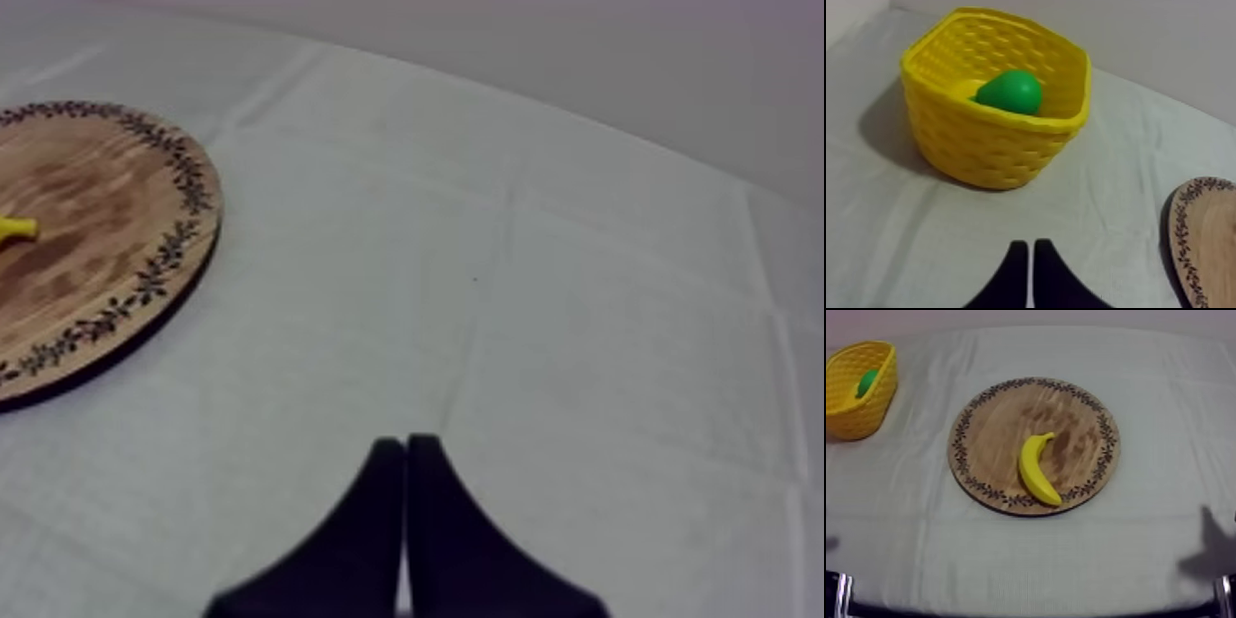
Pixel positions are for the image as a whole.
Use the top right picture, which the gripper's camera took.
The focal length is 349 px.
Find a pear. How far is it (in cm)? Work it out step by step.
Pixel: (1010, 90)
Endpoints: (987, 83), (1042, 98)
Apparent span = √((1042 - 987)² + (98 - 83)²) = 57 px
True span ≈ 7.2 cm
Distance from the camera = focal length · true span / apparent span = 349 · 7.2 / 57 = 44.1 cm
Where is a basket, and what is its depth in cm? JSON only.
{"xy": [990, 145], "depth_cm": 31.9}
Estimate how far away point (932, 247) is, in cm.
31.2
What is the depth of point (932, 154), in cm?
35.7
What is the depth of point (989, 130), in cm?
30.2
